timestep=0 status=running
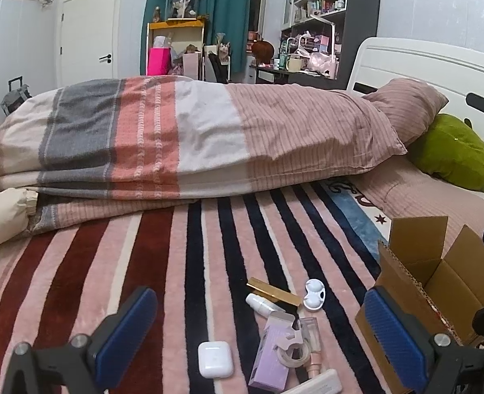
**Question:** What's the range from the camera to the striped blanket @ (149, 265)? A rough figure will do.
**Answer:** about 405 mm

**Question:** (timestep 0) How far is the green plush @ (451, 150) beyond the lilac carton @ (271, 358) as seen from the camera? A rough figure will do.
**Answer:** about 289 mm

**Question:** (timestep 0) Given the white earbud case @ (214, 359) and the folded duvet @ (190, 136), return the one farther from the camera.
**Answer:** the folded duvet

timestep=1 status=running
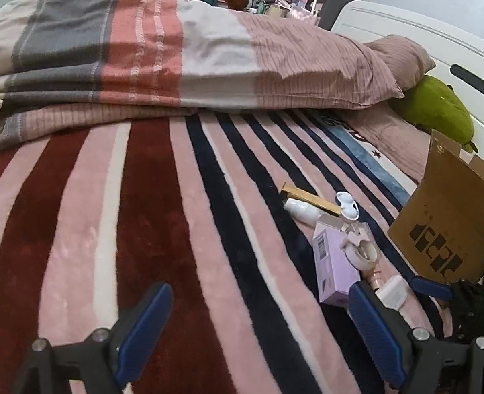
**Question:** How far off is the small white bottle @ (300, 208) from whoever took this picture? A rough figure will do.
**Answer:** about 304 mm

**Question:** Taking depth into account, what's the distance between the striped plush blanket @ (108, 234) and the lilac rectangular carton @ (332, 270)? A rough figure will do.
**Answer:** about 226 mm

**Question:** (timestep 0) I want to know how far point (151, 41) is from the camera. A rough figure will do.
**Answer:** about 2192 mm

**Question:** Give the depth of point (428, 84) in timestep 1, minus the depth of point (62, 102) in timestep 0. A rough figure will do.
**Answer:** 123 mm

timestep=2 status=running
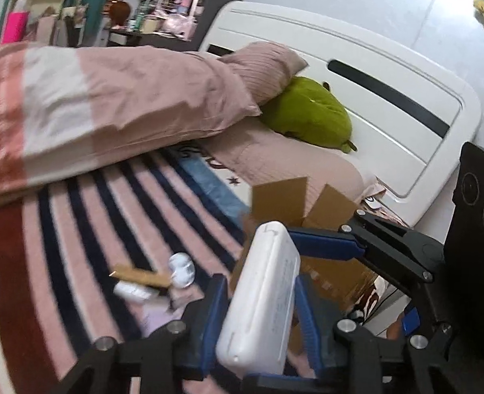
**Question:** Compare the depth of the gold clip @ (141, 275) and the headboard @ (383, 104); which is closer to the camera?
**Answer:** the gold clip

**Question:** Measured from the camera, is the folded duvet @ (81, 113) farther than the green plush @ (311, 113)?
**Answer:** no

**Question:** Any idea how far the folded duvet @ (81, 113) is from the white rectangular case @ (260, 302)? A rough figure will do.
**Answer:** about 510 mm

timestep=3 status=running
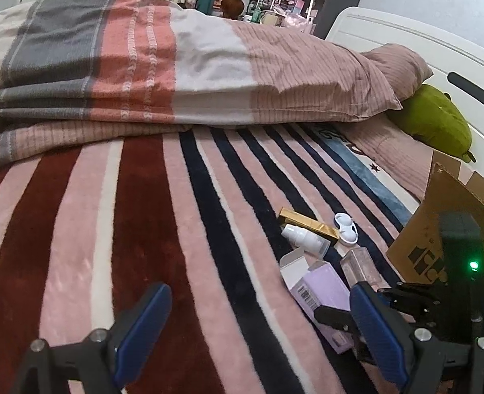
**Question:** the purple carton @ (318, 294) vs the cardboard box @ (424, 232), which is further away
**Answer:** the cardboard box

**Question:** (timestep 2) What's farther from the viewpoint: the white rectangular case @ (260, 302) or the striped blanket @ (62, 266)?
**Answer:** the striped blanket

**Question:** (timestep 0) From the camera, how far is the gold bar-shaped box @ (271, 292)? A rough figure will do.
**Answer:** about 354 mm

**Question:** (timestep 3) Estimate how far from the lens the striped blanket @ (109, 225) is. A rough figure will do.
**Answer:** about 251 mm

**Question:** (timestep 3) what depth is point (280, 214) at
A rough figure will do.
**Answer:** about 317 mm

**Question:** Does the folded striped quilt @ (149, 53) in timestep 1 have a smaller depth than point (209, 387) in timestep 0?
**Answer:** no

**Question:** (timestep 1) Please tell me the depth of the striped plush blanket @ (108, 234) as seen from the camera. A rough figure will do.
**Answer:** about 222 mm

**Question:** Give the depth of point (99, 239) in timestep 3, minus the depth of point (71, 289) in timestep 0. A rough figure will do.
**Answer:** -96 mm

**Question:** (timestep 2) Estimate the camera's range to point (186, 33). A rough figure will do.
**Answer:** about 1324 mm

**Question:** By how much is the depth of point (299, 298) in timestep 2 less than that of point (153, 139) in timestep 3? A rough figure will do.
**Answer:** 326 mm

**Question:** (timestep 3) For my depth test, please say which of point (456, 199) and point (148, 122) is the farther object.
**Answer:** point (148, 122)

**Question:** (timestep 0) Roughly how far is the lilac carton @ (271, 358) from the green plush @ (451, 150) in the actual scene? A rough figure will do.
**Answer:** about 750 mm

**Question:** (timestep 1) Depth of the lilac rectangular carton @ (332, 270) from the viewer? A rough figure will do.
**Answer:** about 221 mm

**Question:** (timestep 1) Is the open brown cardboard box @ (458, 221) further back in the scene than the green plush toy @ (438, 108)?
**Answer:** no

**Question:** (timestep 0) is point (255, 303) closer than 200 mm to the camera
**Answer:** no

